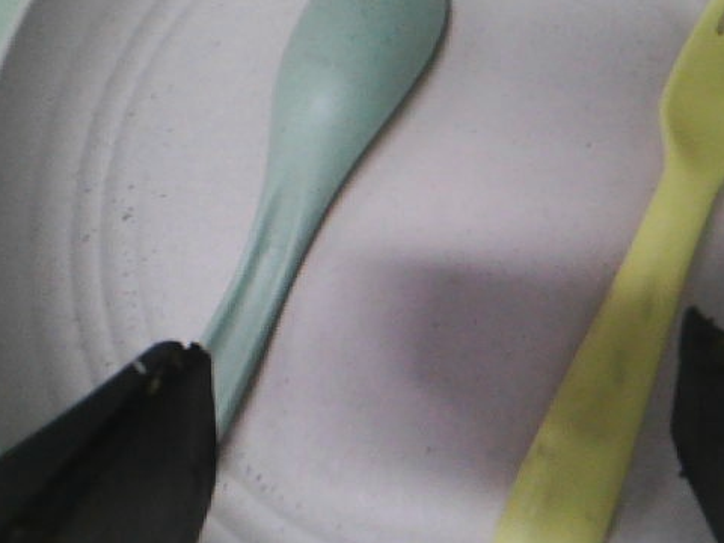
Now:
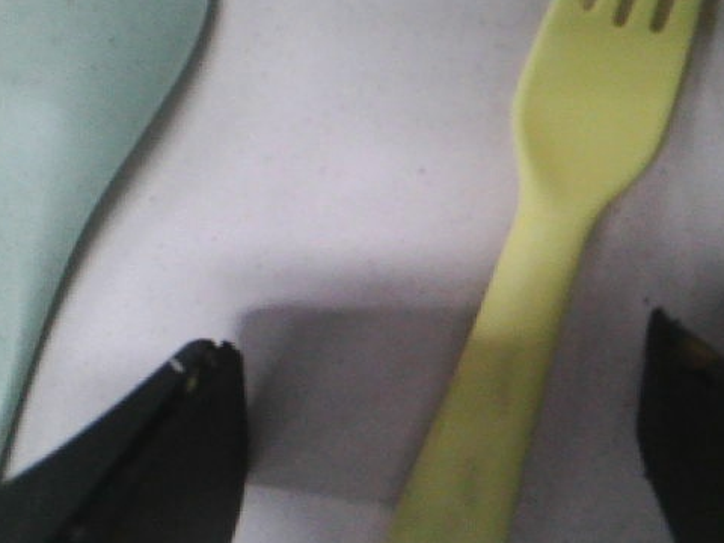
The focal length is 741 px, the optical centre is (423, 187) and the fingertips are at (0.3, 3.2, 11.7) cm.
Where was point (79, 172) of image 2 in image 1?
[354, 129]
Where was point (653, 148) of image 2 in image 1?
out of view
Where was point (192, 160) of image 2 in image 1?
[422, 130]
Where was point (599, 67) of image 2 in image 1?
out of view
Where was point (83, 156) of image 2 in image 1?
[358, 118]
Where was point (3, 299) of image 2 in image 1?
[288, 215]
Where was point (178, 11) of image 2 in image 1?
[425, 25]
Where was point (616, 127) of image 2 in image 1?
out of view
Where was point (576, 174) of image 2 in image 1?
[708, 150]
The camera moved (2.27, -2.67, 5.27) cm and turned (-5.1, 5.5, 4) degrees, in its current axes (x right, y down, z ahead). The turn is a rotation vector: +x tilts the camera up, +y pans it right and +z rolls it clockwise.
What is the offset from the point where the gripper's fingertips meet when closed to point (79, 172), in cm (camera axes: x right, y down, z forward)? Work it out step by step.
Same point in image 1: (354, 129)
Lens distortion: small
Corrected for the turn = (354, 129) rotated by (5.1, -5.5, -4) degrees = (274, 68)
Shift in x = 274 − 79 = 195 px
Pixels from centre = 274 − 423 = -149 px
Depth = (focal length × move right − pixels from centre × move ahead) / shift = (741 × 2.27 − (-149) × 5.27) / 195 = (1682.07 − (-785.23)) / 195 = 2467.3 / 195 = 12.7 cm
Right of the camera = (x − centre x) × depth / focal length = (79 − 423) × 12.7 / 741 = -5.9 cm
Down from the camera = (y − centre y) × depth / focal length = (172 − 187) × 12.7 / 741 = -0.3 cm
Offset = (right, down, depth) − fingertips = (-5.9, -0.3, 12.7) − (0.3, 3.2, 11.7) = (-6.2, -3.5, 1.0) cm
Between the fingers? no
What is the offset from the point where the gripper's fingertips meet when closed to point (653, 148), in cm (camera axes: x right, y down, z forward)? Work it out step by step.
Same point in image 1: out of view, so can't triangulate
Depth by eye ≈ 12.7 cm
Right of the camera = (x − centre x) × depth / focal length = (653 − 423) × 12.7 / 741 = 3.9 cm
Down from the camera = (y − centre y) × depth / focal length = (148 − 187) × 12.7 / 741 = -0.7 cm
Offset = (right, down, depth) − fingertips = (3.9, -0.7, 12.7) − (0.3, 3.2, 11.7) = (3.6, -3.9, 1.0) cm
Between the fingers? no
